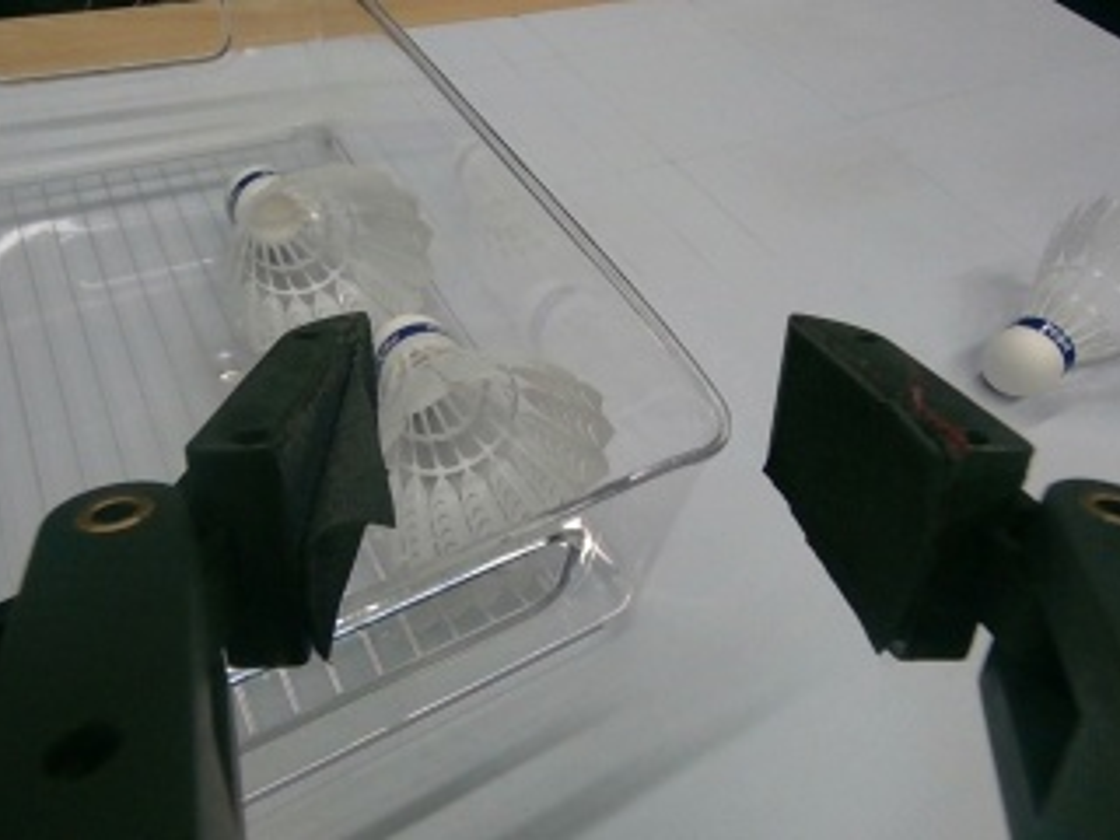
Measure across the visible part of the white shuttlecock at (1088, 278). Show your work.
Actual size ≈ 5.3 cm
Endpoints: (1065, 221), (1119, 350)
Size in pixels = √((1119 - 1065)² + (350 - 221)²) = 140 px
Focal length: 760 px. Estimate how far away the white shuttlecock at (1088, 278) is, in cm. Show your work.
Depth = focal length · actual size / size in pixels = 760 · 5.3 / 140 = 28.8 cm
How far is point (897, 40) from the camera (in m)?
0.475
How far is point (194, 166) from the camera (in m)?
0.303
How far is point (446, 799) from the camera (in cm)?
16.9
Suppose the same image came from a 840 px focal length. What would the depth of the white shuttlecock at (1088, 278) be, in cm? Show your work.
Depth = focal length · actual size / size in pixels = 840 · 5.3 / 140 = 31.8 cm
